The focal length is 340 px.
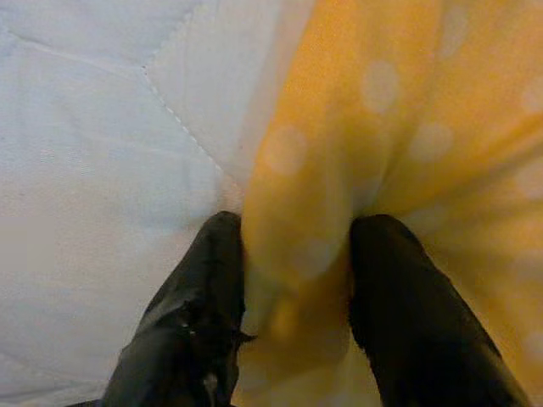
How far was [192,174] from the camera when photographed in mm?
95

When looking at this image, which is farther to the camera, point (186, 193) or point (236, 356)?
point (186, 193)

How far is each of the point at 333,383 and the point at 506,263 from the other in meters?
0.06

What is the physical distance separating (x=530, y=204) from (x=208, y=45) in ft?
0.30

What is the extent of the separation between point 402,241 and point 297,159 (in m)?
0.03

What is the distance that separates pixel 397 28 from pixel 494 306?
8.0 centimetres

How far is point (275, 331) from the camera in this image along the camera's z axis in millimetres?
86

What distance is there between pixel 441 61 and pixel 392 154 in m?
0.02

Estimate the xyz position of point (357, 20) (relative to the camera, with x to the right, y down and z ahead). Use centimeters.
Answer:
(1.8, -3.7, 6.8)

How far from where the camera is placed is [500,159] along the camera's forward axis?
8.4cm

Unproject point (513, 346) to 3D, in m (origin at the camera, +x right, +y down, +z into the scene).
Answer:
(0.069, 0.042, 0.095)

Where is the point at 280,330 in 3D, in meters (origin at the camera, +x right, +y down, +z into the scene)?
(0.002, 0.033, 0.086)

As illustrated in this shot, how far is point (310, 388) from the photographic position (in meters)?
0.09

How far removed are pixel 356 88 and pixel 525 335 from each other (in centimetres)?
8.6

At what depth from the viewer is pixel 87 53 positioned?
8.5cm

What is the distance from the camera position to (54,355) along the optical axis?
0.11 metres

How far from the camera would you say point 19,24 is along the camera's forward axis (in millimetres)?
81

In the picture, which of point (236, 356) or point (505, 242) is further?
point (505, 242)

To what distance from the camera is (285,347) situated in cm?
8.8

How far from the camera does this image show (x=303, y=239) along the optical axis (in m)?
0.08

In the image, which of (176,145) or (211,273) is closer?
(211,273)
